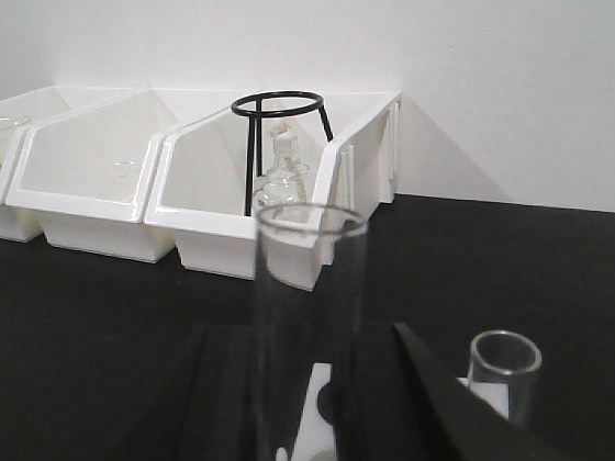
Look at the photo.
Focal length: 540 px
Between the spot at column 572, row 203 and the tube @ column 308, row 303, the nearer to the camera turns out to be the tube @ column 308, row 303.
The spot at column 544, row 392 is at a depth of 323 millimetres.
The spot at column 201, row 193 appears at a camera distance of 491 millimetres.
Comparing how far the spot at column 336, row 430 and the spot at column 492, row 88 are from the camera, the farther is the spot at column 492, row 88.
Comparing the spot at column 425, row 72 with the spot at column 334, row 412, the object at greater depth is the spot at column 425, row 72.
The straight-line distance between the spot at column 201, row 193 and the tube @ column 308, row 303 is 408 millimetres.
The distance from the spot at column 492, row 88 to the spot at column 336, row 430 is 488 millimetres.
